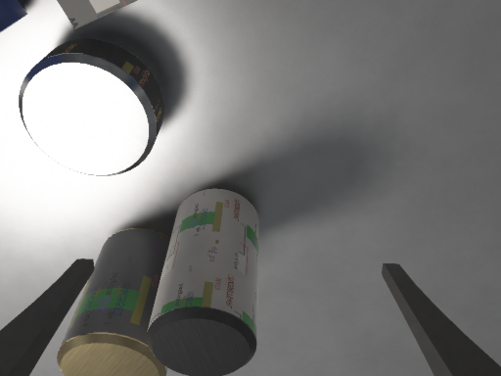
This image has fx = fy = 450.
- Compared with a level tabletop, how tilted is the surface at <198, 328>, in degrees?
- 0°
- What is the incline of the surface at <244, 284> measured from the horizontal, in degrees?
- 90°
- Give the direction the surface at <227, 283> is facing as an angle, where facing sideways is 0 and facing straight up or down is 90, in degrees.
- 0°
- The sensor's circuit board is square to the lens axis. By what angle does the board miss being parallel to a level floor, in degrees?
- 36°
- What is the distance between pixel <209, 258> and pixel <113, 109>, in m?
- 0.109 metres
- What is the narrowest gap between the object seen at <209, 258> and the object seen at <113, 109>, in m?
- 0.052 metres
